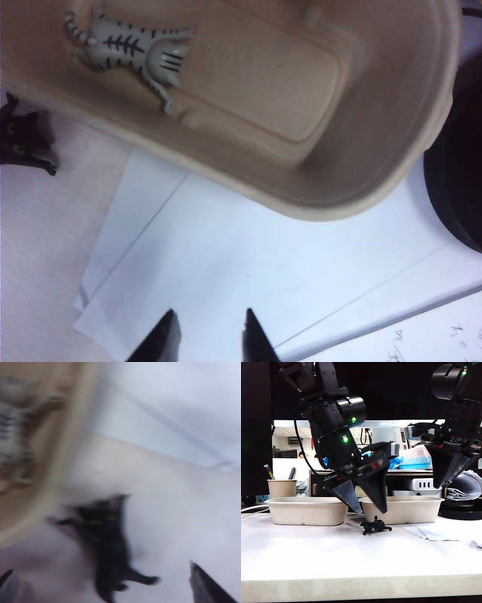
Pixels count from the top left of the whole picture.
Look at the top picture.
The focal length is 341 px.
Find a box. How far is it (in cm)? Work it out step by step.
Pixel: (361, 204)
Edges: (50, 110), (449, 110)
Size in pixels = 449 - 50 = 399 px
Actual size: about 15.3 cm
Depth = focal length * actual size / size in pixels = 341 * 15.3 / 399 = 13.1 cm
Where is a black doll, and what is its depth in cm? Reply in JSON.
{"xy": [18, 135], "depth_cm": 17.0}
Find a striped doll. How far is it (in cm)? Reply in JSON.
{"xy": [131, 45], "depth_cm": 16.0}
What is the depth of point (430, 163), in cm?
17.6
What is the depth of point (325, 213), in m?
0.132
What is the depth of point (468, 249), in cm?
18.4
